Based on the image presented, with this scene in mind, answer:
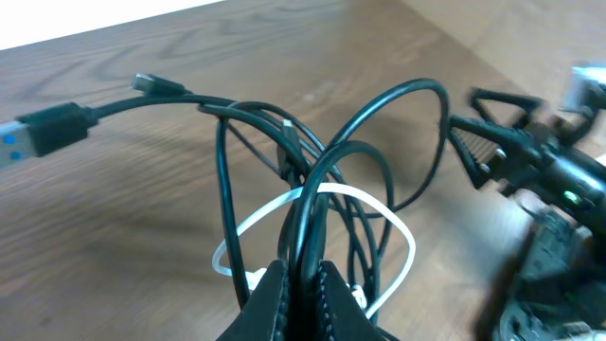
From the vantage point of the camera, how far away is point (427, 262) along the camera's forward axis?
17.03 inches

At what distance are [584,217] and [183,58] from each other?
0.58 meters

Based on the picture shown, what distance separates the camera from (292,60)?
0.60 metres

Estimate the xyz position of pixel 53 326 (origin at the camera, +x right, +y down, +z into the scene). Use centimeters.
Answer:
(-23.8, 14.6, 28.7)

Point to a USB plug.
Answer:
(43,134)

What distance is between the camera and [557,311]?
35.2 cm

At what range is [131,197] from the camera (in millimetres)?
372

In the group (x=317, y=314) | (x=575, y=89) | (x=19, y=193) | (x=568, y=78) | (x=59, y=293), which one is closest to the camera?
(x=317, y=314)

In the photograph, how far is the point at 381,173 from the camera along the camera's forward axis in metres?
0.50

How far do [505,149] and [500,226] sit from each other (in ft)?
0.94

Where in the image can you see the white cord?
(411, 243)

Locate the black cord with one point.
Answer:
(224, 171)

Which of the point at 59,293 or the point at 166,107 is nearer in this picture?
the point at 59,293

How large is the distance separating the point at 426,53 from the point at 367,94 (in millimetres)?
267

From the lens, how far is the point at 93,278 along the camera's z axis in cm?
31.6

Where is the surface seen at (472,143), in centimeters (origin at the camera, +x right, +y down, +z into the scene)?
(17.0, -2.8, 31.1)

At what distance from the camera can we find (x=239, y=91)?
0.52 m

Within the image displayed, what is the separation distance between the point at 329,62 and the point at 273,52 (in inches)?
4.60

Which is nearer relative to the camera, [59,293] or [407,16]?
[59,293]

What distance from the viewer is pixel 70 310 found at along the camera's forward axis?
0.973ft
